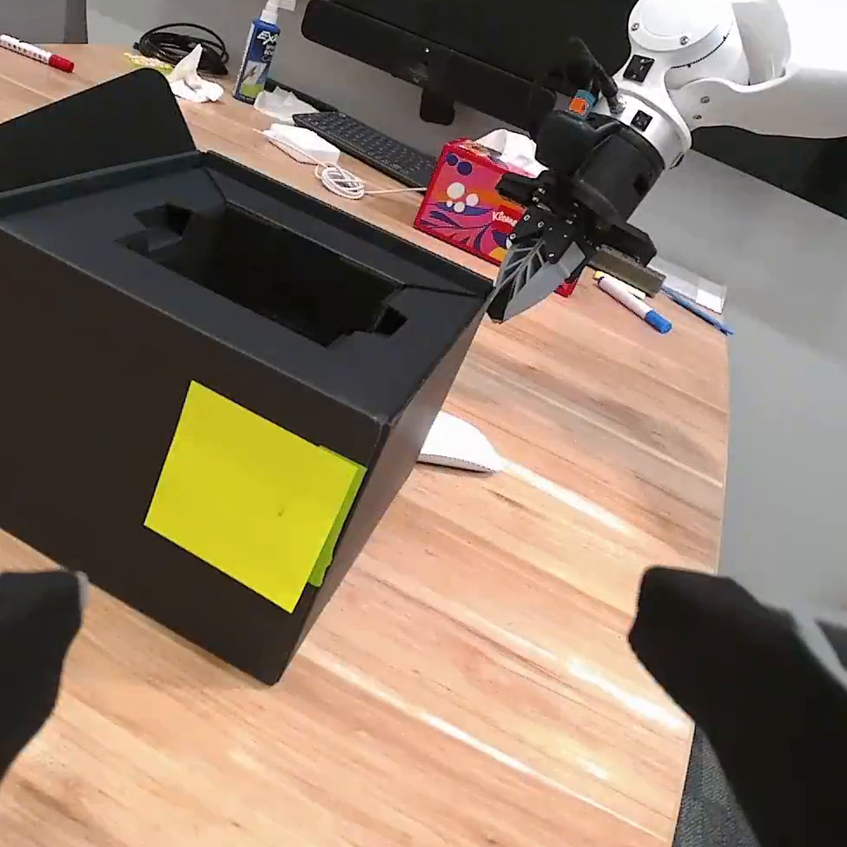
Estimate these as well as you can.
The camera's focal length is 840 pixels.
Operator: the neon yellow-green sticky note broader than 6 cm
Answer yes or no.
Robot: Yes
